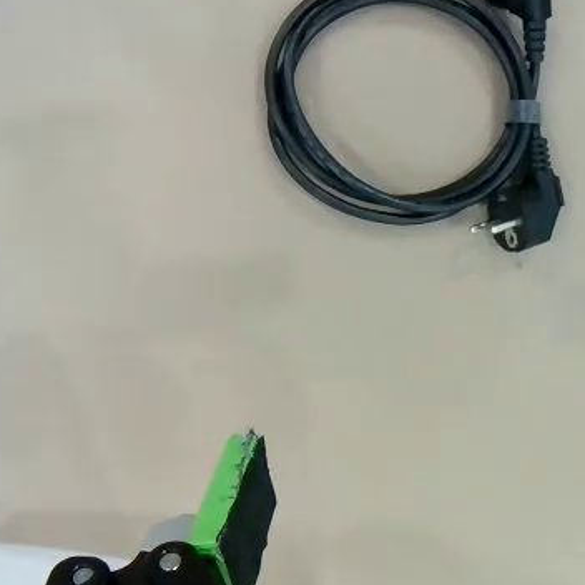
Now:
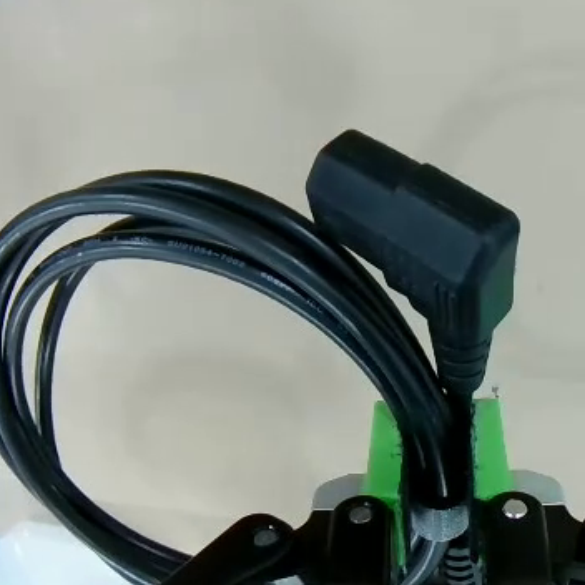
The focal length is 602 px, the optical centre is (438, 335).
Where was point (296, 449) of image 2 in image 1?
[295, 428]
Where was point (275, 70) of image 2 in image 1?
[321, 80]
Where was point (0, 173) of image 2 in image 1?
[28, 143]
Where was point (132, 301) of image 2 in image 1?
[148, 275]
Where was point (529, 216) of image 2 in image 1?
hidden
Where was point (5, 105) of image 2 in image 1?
[50, 79]
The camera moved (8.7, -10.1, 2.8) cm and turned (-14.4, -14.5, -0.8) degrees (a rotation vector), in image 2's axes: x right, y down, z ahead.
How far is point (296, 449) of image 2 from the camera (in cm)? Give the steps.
Match in image 1: (295, 428)
Lens distortion: small
Corrected for the turn = (295, 428) rotated by (14.4, 14.5, 0.8) degrees = (451, 274)
Disparity in y = 274 - 449 = -175 px
Pixels from centre = 274 - 335 = -61 px
Depth = (focal length × move down - pixels from centre × move ahead) / disparity = (602 × (-10.1) - (-61) × 2.8) / (-175) = (-6080.2 - (-170.8)) / (-175) = -5909.4 / (-175) = 33.8 cm
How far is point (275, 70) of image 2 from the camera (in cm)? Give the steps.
Match in image 1: (321, 80)
Lens distortion: too large to triangulate
Depth by eye ≈ 25.0 cm
